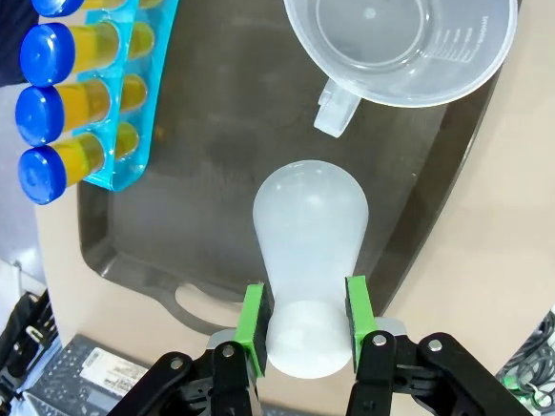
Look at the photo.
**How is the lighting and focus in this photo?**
The scene is brightly and evenly lit, and the main objects are reasonably sharp.

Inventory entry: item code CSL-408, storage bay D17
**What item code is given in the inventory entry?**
CSL-408

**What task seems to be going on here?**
Gripping a translucent white container

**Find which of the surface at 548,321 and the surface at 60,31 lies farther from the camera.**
The surface at 548,321.

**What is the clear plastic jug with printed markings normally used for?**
It is normally used for measuring and pouring liquids.

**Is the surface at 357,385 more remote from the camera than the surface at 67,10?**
No.

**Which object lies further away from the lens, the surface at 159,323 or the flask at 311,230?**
The surface at 159,323.

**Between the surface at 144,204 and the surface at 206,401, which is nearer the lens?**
The surface at 206,401.

